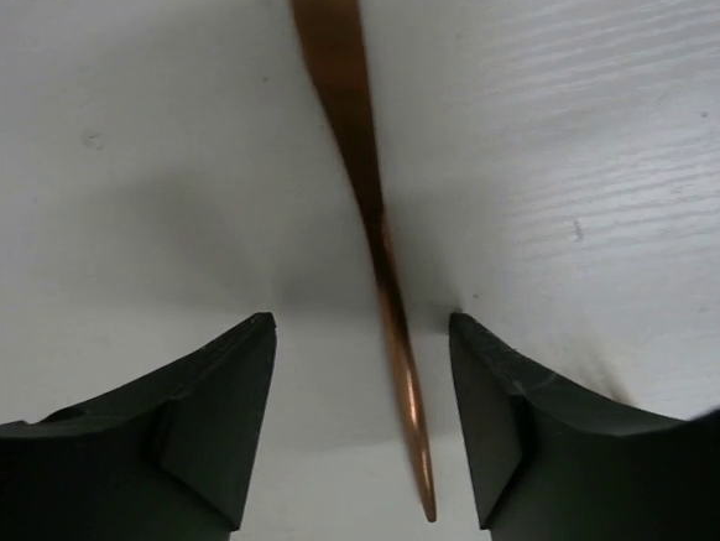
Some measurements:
**Question:** How far is the surface at (641, 181) from the copper utensil @ (374, 214) (cm)? Number only.
**Answer:** 6.8

**Question:** In this picture, how far from the camera is the copper utensil @ (374, 214) (cm)? Number only.
**Answer:** 13.2

**Question:** Depth of the surface at (462, 338) from the viewer (cm)? Number only.
**Answer:** 12.2

